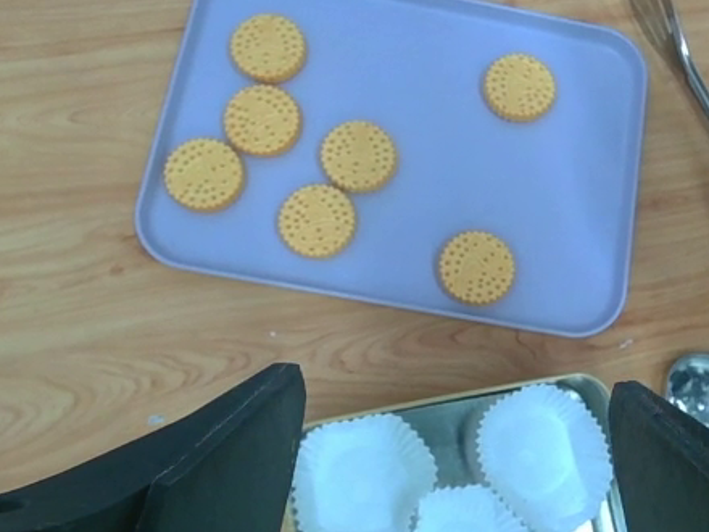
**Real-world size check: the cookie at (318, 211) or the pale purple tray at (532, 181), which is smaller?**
The cookie.

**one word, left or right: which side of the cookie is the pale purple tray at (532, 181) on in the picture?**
Right.

